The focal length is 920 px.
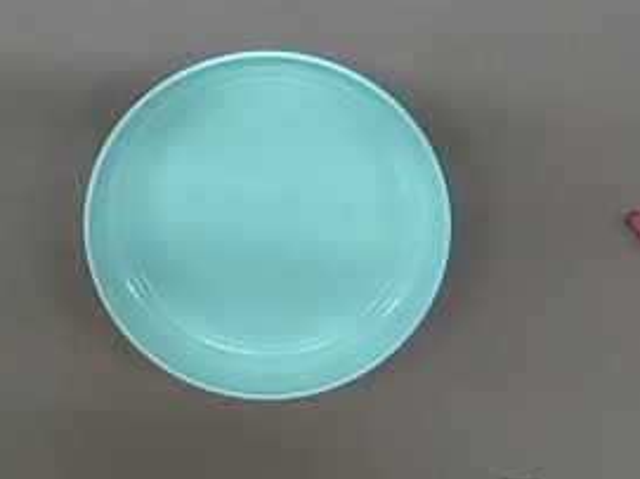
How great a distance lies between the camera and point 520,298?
0.543m

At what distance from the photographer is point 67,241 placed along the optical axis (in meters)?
0.519

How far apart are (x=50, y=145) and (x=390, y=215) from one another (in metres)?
0.193

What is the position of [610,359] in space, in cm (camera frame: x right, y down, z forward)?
(17.3, 7.1, 55.9)

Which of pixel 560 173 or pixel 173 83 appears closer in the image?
pixel 173 83

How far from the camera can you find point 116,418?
0.555 m

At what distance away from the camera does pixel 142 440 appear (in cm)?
56.1

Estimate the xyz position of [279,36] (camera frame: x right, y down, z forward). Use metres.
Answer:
(-0.022, -0.110, 0.488)

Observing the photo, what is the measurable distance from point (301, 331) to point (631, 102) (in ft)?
0.744

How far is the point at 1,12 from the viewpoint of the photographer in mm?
475

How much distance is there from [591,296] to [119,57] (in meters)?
0.304

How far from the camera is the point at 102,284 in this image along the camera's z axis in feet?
1.637

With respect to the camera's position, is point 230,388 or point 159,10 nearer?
point 159,10

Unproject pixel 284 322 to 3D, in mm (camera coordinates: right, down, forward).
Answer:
(-21, 47, 535)

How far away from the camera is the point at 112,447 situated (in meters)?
0.562

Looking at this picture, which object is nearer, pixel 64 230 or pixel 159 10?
pixel 159 10

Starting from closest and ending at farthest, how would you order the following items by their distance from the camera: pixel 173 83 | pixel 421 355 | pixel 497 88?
1. pixel 173 83
2. pixel 497 88
3. pixel 421 355

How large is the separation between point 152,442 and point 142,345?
8.0cm

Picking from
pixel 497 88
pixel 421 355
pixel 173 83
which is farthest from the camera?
pixel 421 355

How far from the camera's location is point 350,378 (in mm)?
524

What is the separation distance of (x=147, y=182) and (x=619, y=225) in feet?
0.886

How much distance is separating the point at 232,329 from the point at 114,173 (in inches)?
4.50

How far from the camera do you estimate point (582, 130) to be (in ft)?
1.682
